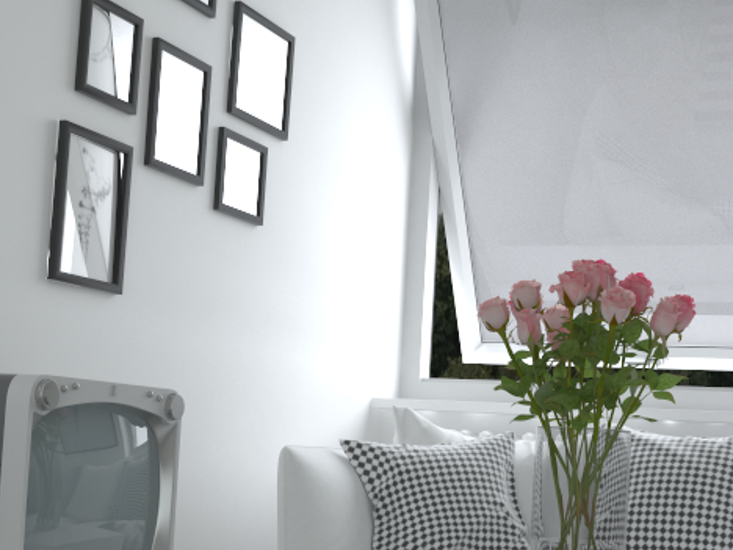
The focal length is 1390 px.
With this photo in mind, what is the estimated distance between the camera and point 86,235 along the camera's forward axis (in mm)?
2779

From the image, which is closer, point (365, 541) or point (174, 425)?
point (174, 425)

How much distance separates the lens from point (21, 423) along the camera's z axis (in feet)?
6.53

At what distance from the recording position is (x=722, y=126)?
4030 mm

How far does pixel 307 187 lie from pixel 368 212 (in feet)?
1.33

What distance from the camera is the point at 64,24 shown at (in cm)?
274

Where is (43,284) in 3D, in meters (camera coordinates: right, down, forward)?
(-0.61, 0.02, 2.67)

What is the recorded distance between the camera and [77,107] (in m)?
2.77

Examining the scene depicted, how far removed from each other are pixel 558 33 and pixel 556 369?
6.28ft

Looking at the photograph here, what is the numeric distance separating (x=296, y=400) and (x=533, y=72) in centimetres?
128

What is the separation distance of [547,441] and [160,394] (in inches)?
25.5

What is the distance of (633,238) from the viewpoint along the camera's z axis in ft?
14.0

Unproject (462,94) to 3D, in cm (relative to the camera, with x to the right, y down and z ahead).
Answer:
(30, -55, 430)

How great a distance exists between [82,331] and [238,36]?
2.97ft

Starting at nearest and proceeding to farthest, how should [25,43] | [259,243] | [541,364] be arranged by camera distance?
[541,364] → [25,43] → [259,243]

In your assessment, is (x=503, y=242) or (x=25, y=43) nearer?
(x=25, y=43)

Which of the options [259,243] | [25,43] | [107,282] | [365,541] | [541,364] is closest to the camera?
[541,364]

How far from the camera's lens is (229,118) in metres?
3.32

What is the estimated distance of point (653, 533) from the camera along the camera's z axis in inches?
127

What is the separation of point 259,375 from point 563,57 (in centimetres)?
141

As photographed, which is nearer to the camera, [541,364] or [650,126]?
[541,364]

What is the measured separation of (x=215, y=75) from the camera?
326cm

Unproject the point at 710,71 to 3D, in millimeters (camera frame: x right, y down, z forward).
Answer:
(987, -584, 3986)
